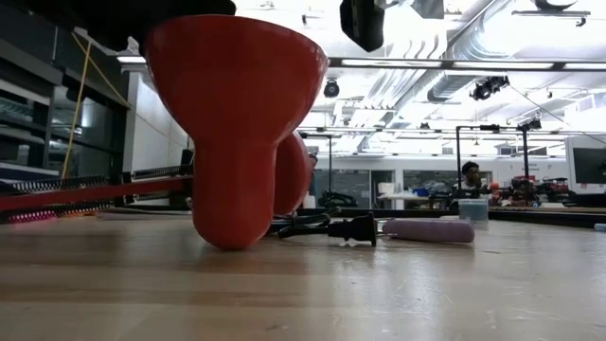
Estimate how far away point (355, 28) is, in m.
0.307
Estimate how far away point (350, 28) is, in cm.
31.4
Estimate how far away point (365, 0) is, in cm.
28.5
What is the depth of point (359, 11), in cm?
29.1
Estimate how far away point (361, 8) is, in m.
0.289
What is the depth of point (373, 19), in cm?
27.2
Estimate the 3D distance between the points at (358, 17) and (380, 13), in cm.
3.0
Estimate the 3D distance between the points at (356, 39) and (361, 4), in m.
0.031
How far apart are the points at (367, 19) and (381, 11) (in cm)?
1.3
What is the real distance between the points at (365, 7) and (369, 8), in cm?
0.4
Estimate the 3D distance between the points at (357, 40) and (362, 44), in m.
0.009
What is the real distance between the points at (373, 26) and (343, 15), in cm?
5.7
